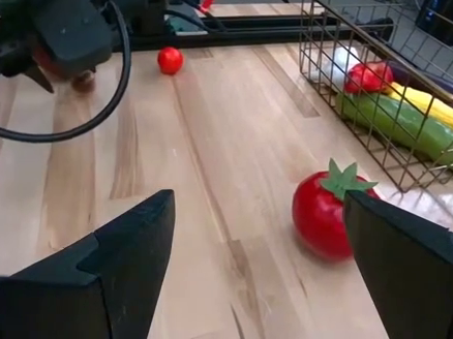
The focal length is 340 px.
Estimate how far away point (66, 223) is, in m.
0.272
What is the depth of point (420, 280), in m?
0.073
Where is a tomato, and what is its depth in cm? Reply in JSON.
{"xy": [170, 56], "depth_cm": 44.1}
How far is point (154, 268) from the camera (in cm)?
8.3
